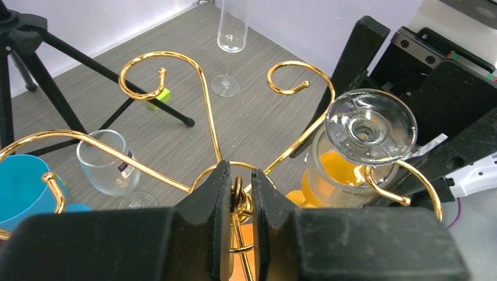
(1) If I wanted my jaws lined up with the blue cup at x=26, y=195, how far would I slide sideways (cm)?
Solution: left 30.0
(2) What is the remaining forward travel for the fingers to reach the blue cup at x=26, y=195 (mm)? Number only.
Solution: 82
